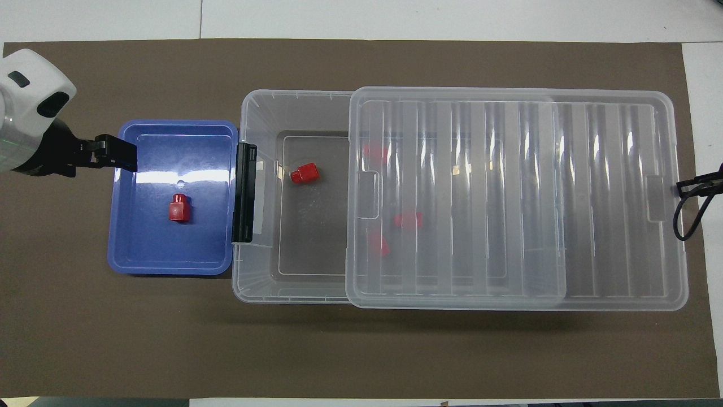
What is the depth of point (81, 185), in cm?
86.6
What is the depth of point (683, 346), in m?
0.820
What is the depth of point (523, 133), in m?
0.702
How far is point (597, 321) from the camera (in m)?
0.826
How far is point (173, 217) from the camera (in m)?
0.818
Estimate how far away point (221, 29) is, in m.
0.906
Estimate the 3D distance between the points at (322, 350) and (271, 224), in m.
0.289
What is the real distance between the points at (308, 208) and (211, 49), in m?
0.432
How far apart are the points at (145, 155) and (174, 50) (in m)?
0.253
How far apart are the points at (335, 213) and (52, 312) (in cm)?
64.4
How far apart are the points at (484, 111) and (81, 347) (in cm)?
94.8
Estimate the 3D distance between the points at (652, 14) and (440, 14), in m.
0.498
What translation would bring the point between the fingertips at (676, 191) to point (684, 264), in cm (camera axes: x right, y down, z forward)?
-2.4, 12.6, -4.6
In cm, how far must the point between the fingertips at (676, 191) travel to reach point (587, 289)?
25.6
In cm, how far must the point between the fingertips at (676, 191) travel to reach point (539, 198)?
26.2
